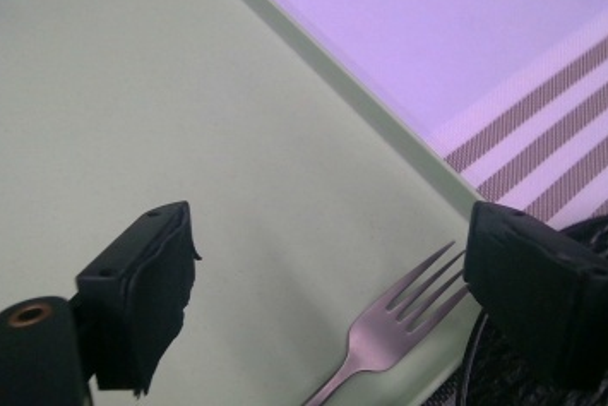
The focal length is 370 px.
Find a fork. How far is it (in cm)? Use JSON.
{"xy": [387, 333], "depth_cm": 16.1}
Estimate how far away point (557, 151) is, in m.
0.205
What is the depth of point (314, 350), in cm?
15.9
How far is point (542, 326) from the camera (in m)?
0.071
